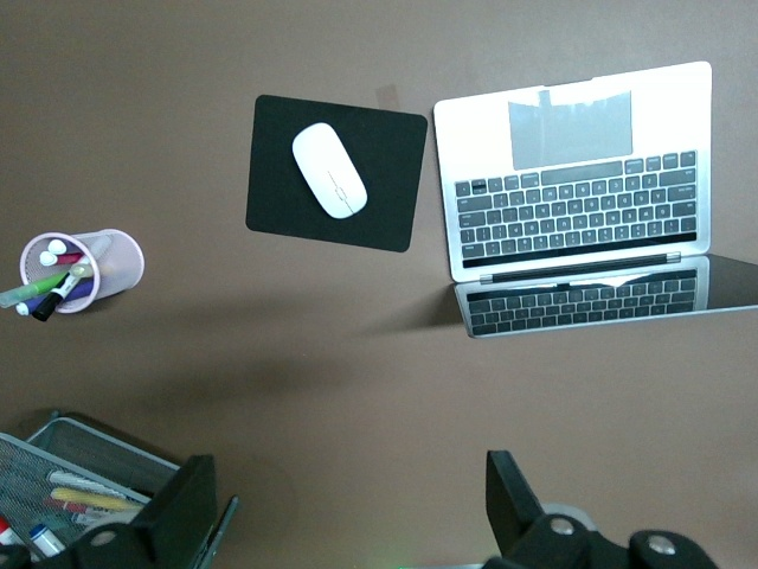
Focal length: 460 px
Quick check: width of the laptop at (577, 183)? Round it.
About 12 inches

